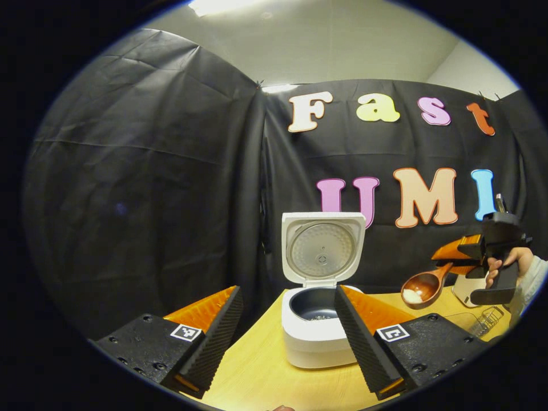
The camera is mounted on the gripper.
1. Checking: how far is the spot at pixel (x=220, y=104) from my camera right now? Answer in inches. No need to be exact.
27 inches.
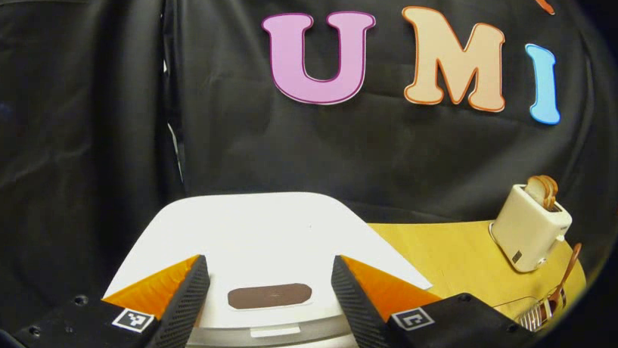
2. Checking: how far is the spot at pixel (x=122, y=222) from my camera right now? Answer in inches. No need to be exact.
19 inches.
